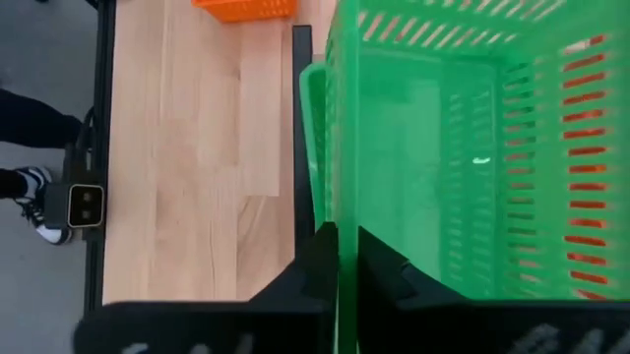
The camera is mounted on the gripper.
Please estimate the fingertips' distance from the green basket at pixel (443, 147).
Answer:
12.5cm
